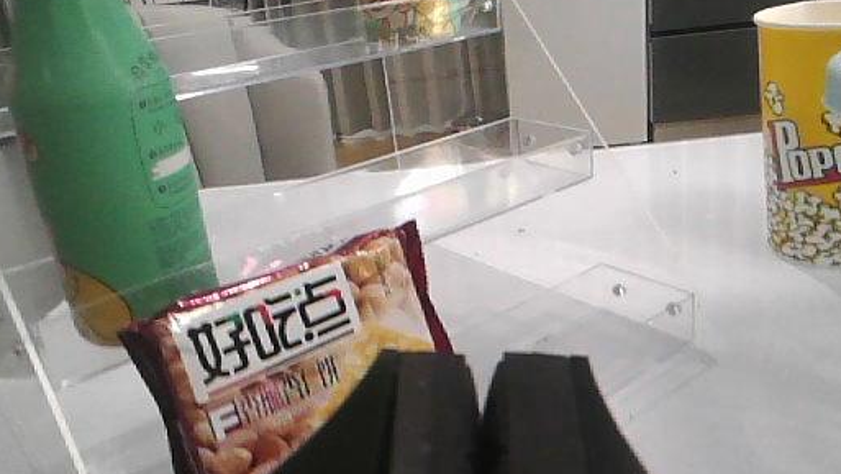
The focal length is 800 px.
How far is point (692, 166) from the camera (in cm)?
84.8
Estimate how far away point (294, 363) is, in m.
0.353
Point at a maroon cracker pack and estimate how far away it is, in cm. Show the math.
Pixel: (248, 363)
Edge pixels: (165, 418), (434, 310)
Apparent span = √((434 - 165)² + (418 - 310)²) = 290 px
Real span ≈ 13.2 cm
Distance = focal length · real span / apparent span = 800 · 13.2 / 290 = 36.4 cm
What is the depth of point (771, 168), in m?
0.601
